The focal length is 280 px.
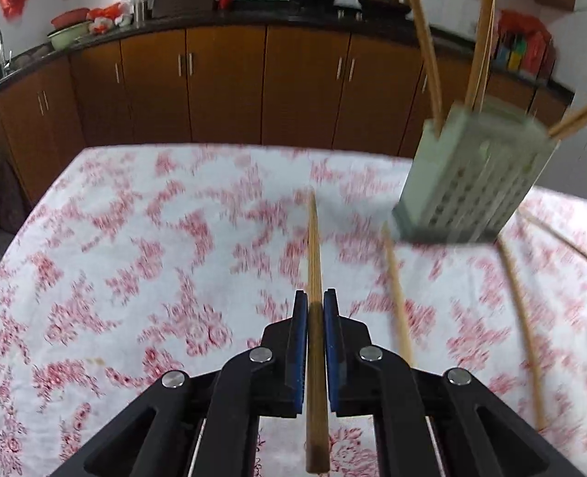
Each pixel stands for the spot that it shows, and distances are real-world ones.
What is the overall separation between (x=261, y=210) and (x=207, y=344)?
0.467 ft

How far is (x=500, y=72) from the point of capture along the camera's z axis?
102.3cm

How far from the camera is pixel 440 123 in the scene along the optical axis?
0.183 m

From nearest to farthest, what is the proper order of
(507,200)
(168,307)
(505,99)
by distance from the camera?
(168,307) → (507,200) → (505,99)

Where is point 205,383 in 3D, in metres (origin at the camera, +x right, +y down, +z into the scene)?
(-0.027, 0.043, 0.075)

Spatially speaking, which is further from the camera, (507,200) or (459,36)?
(459,36)

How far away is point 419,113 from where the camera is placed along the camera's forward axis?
4.193 feet

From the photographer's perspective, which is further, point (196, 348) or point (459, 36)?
point (459, 36)

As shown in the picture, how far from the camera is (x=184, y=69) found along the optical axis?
44.02 inches

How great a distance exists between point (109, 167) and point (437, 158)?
1.257 ft

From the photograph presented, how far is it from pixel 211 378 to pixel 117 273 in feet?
0.606

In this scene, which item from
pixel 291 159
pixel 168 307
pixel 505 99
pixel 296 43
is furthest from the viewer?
pixel 505 99

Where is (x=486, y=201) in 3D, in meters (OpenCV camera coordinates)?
(0.183, -0.034, 0.224)

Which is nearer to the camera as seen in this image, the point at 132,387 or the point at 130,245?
the point at 132,387

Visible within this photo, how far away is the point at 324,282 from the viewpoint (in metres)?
0.226

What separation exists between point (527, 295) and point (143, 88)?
1.619 m

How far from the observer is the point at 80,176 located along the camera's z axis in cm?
30.0

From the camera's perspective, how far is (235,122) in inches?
53.08

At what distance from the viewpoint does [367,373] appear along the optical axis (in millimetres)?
74

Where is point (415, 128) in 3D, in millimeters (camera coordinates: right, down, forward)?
(646, -589, 1343)

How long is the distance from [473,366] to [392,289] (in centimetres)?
9.7

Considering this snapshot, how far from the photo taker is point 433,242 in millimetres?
263

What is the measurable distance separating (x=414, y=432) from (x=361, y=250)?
21.0 centimetres
